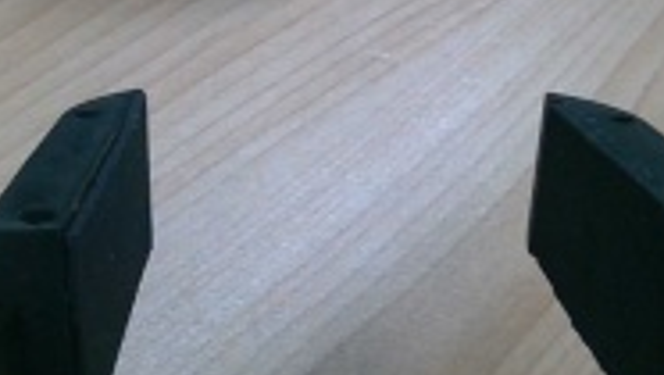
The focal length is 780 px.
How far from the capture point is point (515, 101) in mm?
171

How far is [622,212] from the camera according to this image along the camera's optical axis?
84 millimetres

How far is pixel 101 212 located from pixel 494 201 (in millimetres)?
96

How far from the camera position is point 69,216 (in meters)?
0.072

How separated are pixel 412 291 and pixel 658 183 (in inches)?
2.81

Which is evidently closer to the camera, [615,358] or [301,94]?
[615,358]

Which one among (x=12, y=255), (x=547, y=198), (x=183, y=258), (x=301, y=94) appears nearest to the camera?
(x=12, y=255)

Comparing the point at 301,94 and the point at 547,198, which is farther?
the point at 301,94

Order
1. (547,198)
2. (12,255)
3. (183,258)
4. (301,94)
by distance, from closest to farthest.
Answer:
(12,255) → (547,198) → (183,258) → (301,94)

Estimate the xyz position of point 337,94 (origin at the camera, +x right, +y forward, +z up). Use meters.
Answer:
(0.001, 0.171, 0.021)

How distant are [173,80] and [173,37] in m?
0.013

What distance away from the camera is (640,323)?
0.273ft

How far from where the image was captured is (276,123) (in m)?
0.166

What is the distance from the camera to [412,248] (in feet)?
0.496

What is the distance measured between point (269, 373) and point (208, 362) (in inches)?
0.42

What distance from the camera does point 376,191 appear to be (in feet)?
0.518

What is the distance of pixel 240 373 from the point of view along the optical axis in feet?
0.450

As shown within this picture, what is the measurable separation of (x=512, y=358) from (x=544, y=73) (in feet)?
0.221

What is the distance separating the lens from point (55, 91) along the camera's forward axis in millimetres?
169

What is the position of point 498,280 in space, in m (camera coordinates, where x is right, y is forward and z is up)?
(0.030, 0.148, -0.017)

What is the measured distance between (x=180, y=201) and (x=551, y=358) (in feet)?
0.244

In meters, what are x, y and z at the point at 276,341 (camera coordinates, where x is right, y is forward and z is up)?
(-0.010, 0.140, -0.027)

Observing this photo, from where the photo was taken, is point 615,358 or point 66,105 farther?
point 66,105
